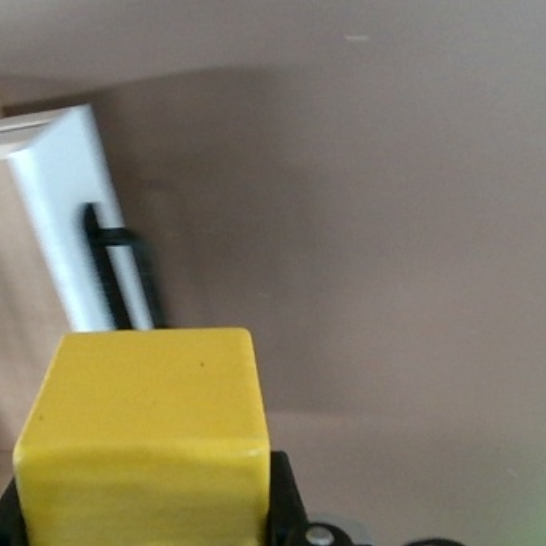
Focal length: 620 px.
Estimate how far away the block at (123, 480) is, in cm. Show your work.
Real size ≈ 5.2 cm
Endpoints: (17, 484), (270, 475)
Size in the image = sqrt((270 - 17)^2 + (484 - 475)^2) = 253 px
Distance = focal length * real size / size in the image = 620 * 5.2 / 253 = 12.7 cm
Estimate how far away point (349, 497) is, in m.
0.69
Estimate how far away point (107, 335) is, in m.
0.16
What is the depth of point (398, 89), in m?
0.45
